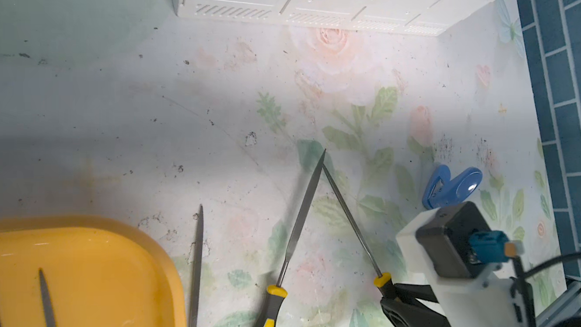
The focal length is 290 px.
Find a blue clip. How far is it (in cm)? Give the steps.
Position in the image: (450, 185)
Endpoints: (426, 186), (474, 190)
Size in pixels = sqrt((474 - 426)**2 + (190 - 186)**2) = 48 px
Real size ~ 5.4 cm
Depth = focal length * real size / size in pixels = 290 * 5.4 / 48 = 32.6 cm
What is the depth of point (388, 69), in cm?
35.6
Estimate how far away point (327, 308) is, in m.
0.278
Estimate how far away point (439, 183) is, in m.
0.370
